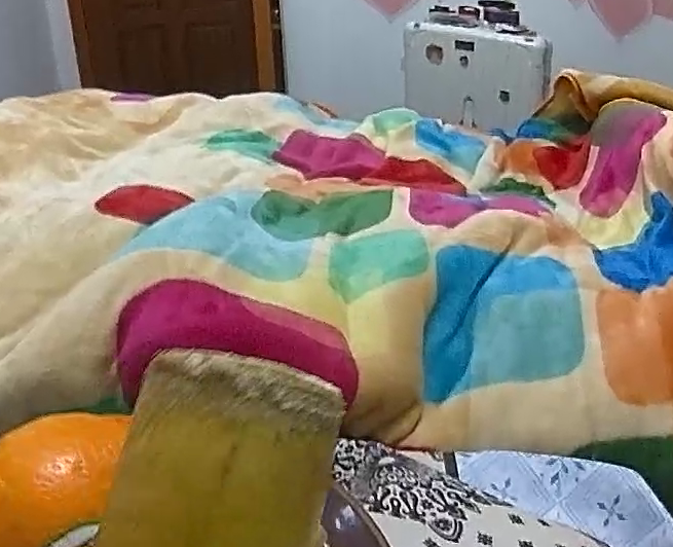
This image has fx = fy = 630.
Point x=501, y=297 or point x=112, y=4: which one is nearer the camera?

Point x=501, y=297

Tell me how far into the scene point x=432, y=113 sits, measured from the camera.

1.599 m

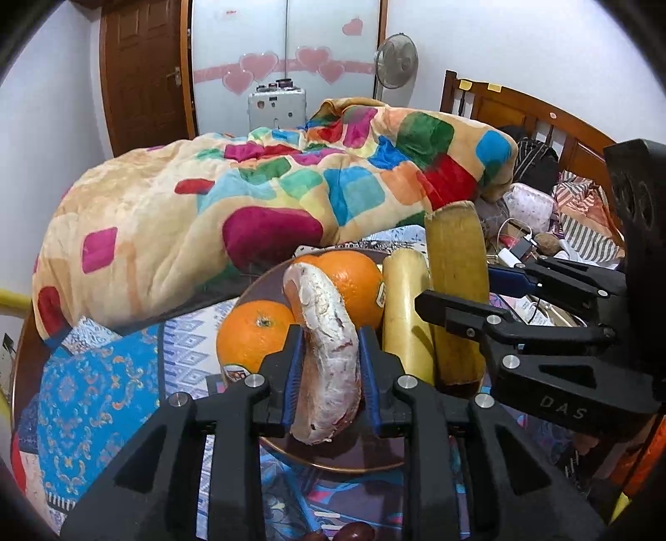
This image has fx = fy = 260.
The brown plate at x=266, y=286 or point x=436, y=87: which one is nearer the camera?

The brown plate at x=266, y=286

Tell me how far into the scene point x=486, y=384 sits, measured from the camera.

0.161 m

